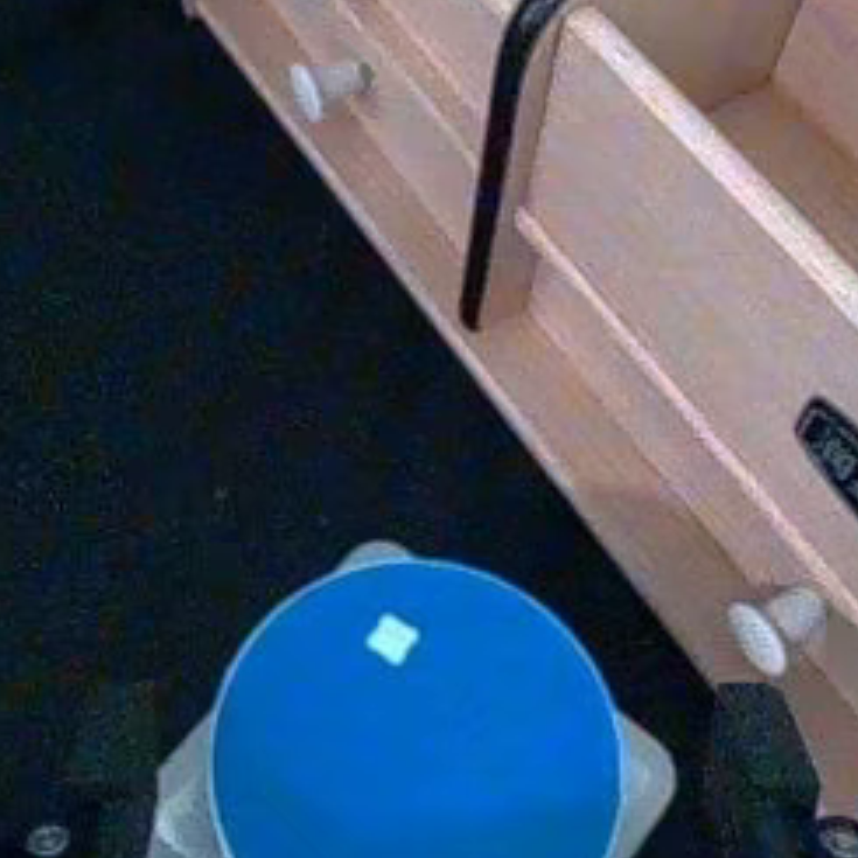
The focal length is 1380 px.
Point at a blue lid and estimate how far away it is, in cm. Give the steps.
Location: (414, 726)
Endpoints: (211, 768), (621, 768)
Apparent size = 621 − 211 = 410 px
True size ≈ 5.2 cm
Depth = focal length × true size / apparent size = 1380 × 5.2 / 410 = 17.5 cm
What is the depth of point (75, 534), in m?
0.248
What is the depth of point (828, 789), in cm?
22.1
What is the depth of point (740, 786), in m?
0.146
